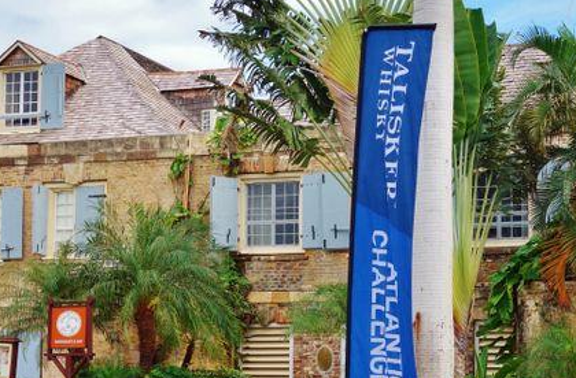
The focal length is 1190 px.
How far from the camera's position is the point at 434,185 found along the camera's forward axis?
1375 centimetres

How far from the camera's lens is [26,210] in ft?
80.7

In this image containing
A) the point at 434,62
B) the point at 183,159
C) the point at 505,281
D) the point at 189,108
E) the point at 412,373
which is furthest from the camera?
the point at 189,108

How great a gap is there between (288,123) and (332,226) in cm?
307

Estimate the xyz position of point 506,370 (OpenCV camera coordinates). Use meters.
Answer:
(3.35, 2.79, 17.98)

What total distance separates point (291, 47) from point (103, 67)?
10039mm

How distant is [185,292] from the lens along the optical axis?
62.2ft

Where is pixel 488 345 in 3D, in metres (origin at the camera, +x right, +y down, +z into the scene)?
(3.49, 2.73, 20.42)

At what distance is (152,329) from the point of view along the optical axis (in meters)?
19.7

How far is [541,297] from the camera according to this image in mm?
18490

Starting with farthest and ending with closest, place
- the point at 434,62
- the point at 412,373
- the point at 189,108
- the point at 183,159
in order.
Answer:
the point at 189,108 > the point at 183,159 > the point at 434,62 > the point at 412,373

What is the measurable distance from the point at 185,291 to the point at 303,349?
390 centimetres

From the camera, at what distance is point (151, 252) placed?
19.1m

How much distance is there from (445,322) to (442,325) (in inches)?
2.2

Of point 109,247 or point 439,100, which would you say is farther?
point 109,247

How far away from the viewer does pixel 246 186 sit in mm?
23014

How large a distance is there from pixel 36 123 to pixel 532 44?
1240cm

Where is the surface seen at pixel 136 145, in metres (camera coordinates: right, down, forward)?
(-2.97, -0.84, 23.78)

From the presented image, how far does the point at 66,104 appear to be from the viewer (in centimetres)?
2574

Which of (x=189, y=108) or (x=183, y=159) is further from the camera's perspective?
(x=189, y=108)

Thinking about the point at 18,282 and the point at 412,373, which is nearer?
the point at 412,373

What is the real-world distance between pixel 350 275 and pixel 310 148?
24.6ft

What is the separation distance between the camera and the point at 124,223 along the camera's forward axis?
71.0 feet
